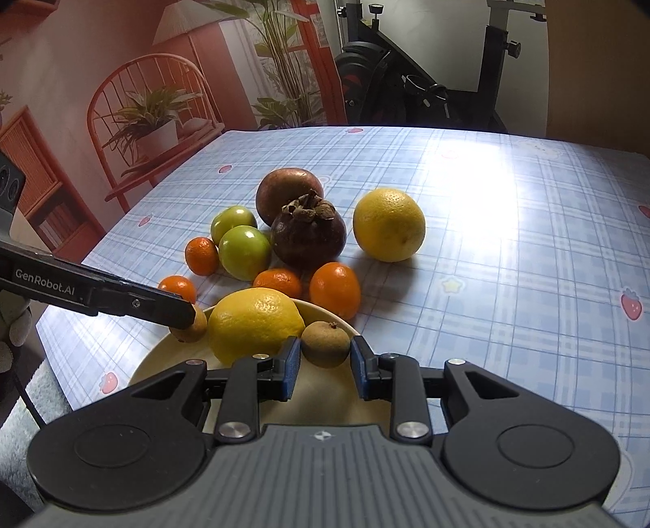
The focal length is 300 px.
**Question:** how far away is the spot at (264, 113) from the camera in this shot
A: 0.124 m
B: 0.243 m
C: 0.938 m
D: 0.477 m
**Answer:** C: 0.938 m

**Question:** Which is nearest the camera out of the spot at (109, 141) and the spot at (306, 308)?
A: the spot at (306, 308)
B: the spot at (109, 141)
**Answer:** A: the spot at (306, 308)

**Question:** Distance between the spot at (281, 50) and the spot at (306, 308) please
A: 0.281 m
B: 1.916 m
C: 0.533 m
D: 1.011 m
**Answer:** D: 1.011 m

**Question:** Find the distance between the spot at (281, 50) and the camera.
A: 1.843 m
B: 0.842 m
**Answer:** B: 0.842 m

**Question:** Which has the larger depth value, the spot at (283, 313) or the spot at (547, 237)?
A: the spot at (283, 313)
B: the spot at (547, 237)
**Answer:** B: the spot at (547, 237)

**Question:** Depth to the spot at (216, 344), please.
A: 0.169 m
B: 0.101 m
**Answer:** A: 0.169 m

